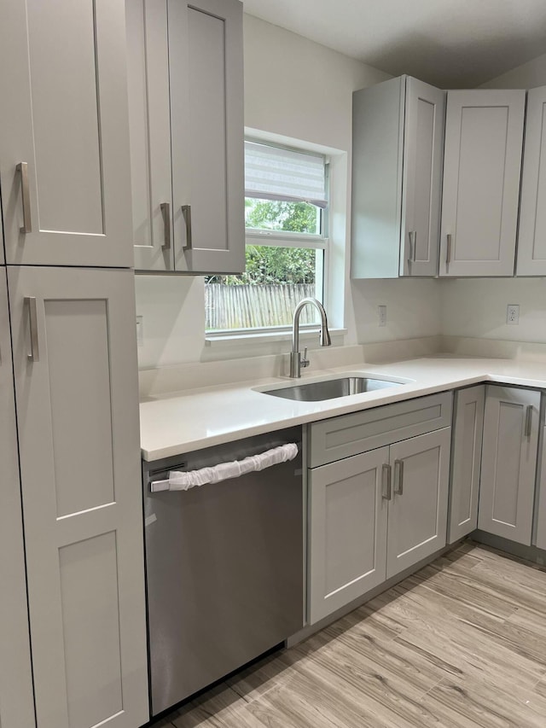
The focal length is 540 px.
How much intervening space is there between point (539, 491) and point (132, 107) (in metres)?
2.32

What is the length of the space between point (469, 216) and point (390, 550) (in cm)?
173

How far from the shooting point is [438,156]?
275 centimetres

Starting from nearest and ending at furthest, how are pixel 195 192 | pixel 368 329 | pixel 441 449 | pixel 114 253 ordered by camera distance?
1. pixel 114 253
2. pixel 195 192
3. pixel 441 449
4. pixel 368 329

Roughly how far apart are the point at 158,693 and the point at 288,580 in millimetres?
533

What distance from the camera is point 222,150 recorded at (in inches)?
71.5

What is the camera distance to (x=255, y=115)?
7.54 ft

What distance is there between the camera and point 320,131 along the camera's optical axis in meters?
2.59

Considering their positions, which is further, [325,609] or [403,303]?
[403,303]

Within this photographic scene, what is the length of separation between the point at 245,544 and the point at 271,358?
996 mm

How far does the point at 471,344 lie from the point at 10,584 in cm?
285

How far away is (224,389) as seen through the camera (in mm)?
2217

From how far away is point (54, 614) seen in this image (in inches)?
50.7

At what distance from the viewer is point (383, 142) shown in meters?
2.65

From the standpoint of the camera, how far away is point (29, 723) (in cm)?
128

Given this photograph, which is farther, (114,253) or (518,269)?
(518,269)

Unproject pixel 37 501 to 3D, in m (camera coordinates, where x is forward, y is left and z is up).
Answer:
(1.23, 0.54, -0.31)

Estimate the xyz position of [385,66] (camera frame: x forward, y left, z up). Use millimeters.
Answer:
(2846, -592, 1572)

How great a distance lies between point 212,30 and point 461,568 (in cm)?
245

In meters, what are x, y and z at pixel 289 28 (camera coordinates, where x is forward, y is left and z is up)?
(2.38, -0.07, 1.48)

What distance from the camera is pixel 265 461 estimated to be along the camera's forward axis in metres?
1.67

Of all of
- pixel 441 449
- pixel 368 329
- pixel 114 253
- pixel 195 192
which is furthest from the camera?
pixel 368 329

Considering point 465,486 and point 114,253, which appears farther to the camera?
point 465,486
